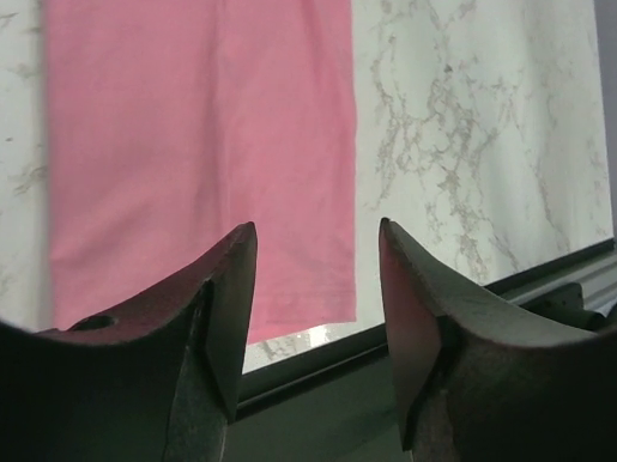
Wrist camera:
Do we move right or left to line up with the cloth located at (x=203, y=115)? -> Left
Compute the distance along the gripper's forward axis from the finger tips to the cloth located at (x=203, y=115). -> 154 mm
